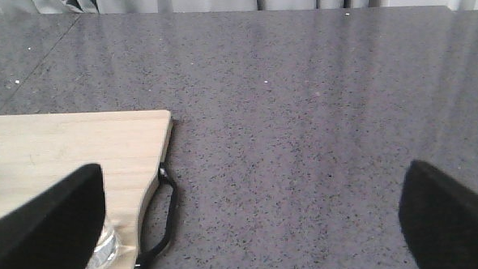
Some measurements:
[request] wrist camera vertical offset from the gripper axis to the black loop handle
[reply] 6.3 in down relative to the gripper axis.
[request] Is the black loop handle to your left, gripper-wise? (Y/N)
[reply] Y
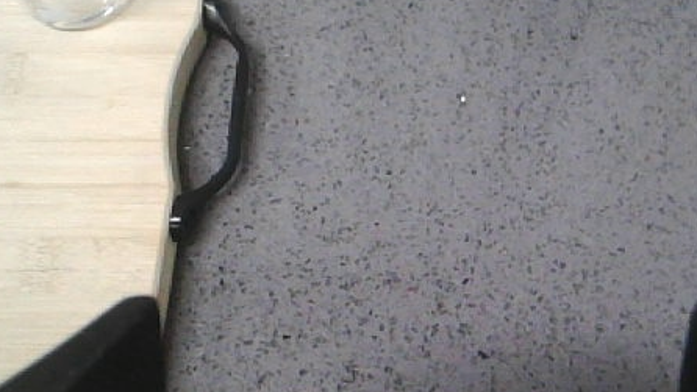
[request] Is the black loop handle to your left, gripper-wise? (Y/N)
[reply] Y
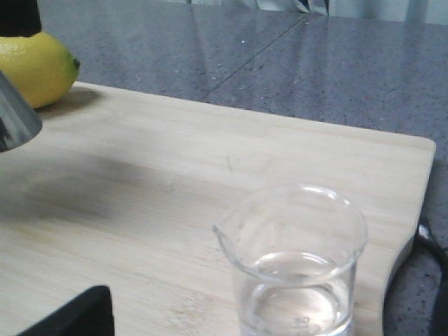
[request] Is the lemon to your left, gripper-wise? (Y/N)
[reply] Y
